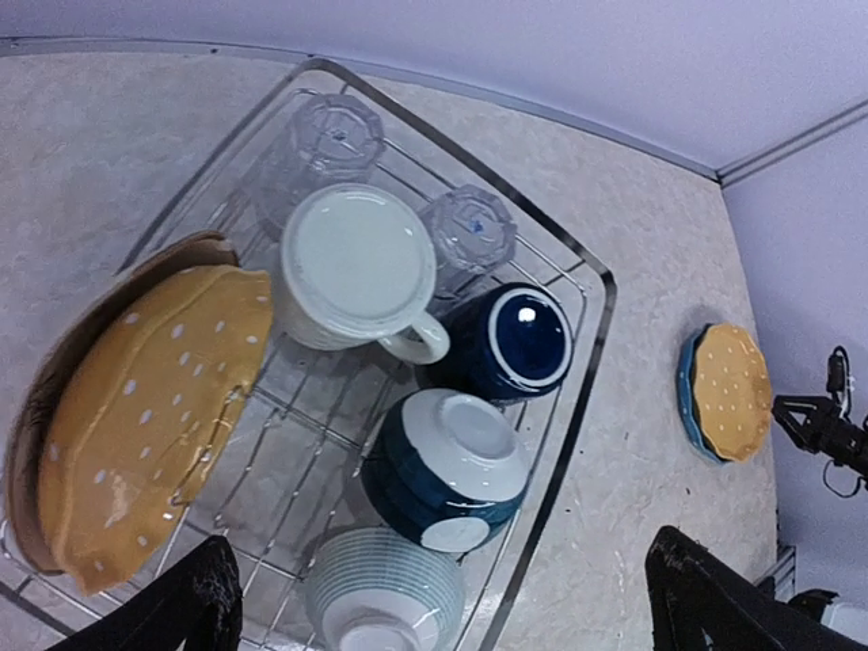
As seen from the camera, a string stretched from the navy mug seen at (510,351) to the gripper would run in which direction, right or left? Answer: left
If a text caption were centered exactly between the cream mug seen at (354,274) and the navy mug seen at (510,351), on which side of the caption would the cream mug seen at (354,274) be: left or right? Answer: left
